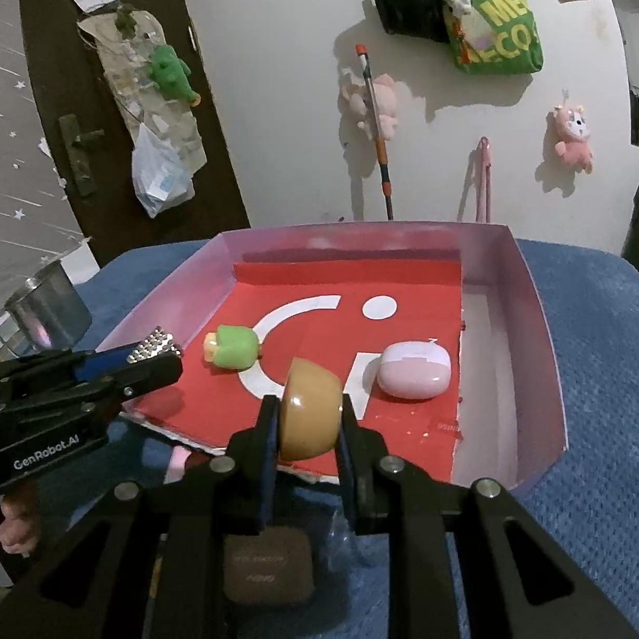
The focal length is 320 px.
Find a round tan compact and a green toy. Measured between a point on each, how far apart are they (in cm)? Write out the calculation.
Round tan compact: pixel (310, 404), depth ≈ 9.7 cm
Green toy: pixel (168, 70), depth ≈ 73.9 cm
Gap across the image ≈ 97.1 cm
Depth gap = 73.9 - 9.7 = 64.2 cm
Distance = sqrt(gap across the image^2 + depth gap^2) = sqrt(97.1^2 + 64.2^2) = 116.4 cm
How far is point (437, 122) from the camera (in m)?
0.916
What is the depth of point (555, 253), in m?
0.305
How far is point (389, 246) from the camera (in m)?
0.299
